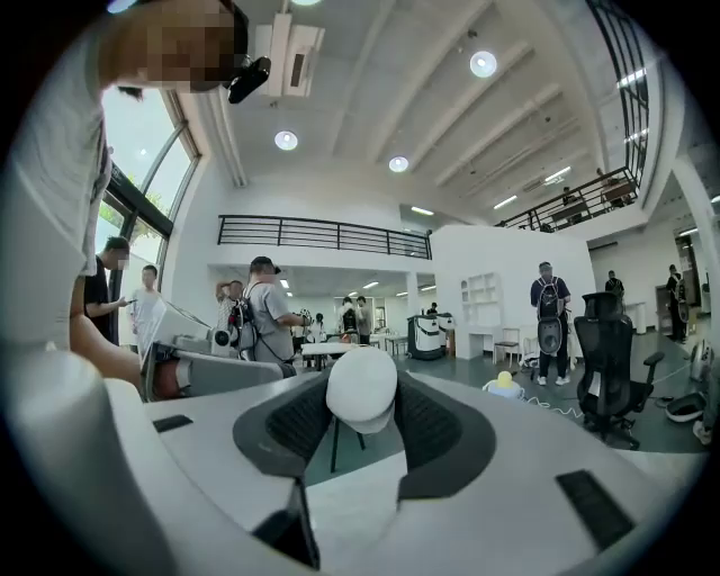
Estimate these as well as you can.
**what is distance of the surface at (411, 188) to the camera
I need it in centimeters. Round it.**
Approximately 544 cm.

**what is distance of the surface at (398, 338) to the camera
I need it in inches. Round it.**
I'd say 183 in.

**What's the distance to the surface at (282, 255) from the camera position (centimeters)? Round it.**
Around 373 cm.

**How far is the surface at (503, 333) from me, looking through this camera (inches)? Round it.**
Roughly 115 in.

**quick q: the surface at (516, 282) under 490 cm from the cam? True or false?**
True

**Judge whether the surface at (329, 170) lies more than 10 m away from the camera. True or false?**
False

